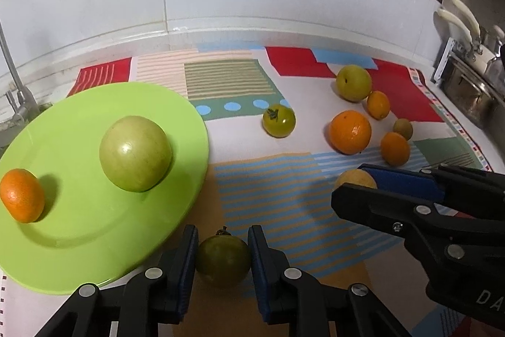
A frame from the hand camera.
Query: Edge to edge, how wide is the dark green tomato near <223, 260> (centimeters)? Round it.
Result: 3 centimeters
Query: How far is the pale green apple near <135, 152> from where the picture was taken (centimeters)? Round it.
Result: 13 centimeters
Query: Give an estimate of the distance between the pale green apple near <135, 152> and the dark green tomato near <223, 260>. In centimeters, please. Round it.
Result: 8 centimeters
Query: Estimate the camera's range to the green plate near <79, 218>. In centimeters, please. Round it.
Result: 14 centimeters
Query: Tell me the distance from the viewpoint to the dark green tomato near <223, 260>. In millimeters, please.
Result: 100 millimeters
